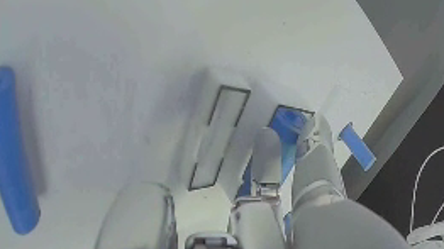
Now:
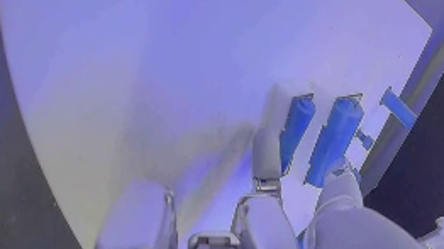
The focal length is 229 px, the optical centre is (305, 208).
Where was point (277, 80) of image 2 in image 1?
[210, 63]
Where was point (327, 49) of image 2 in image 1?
[280, 48]
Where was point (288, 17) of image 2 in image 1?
out of view
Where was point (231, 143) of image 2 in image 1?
[144, 122]
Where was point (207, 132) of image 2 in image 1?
[113, 97]
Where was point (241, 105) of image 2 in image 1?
[160, 77]
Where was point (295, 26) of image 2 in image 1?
[241, 1]
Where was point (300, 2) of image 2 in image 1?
out of view
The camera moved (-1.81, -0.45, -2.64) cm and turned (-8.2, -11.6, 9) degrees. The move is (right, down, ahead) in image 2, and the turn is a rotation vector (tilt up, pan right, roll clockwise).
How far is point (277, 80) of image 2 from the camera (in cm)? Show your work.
Same point in image 1: (210, 63)
Lens distortion: too large to triangulate
Estimated depth ≈ 11.5 cm
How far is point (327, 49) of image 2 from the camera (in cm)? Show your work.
Same point in image 1: (280, 48)
Lens distortion: too large to triangulate
Estimated depth ≈ 13.0 cm
